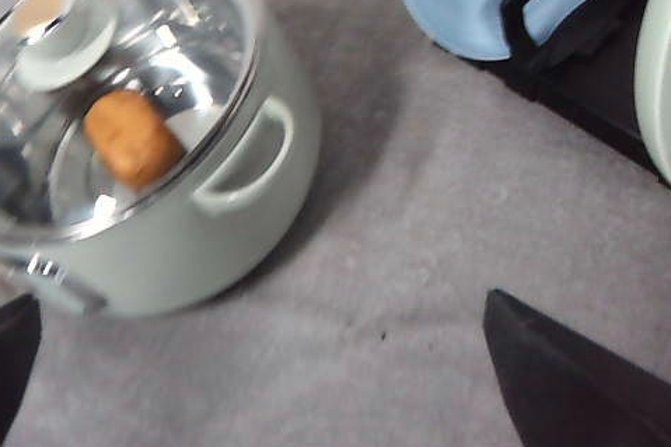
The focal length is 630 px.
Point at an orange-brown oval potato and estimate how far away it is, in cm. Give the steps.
Pixel: (126, 128)
Edge pixels: (101, 158), (160, 116)
Size in the image = sqrt((160 - 101)^2 + (158 - 116)^2) = 72 px
Actual size: about 5.0 cm
Distance from the camera = focal length * actual size / size in the image = 630 * 5.0 / 72 = 43.8 cm
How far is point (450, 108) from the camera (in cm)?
45.8
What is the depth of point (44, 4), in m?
0.37
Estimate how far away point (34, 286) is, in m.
0.40
